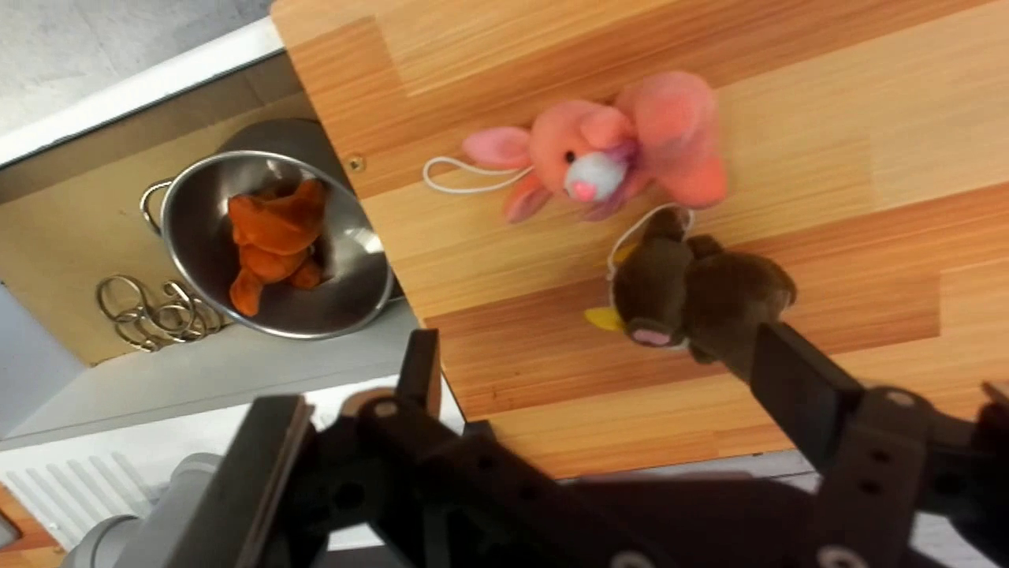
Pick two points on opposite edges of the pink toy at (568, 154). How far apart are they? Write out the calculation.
Physical size: about 7.8 cm
Endpoints: (487, 165), (716, 136)
Size in pixels = sqrt((716 - 487)^2 + (165 - 136)^2) = 231 px
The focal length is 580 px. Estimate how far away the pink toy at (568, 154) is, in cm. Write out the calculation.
Distance from the camera = focal length * physical size / size in pixels = 580 * 7.8 / 231 = 19.6 cm
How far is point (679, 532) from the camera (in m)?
0.083
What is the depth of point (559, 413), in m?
0.276
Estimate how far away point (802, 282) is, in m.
0.227
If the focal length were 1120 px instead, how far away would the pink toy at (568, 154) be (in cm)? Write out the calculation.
Distance from the camera = focal length * physical size / size in pixels = 1120 * 7.8 / 231 = 37.8 cm
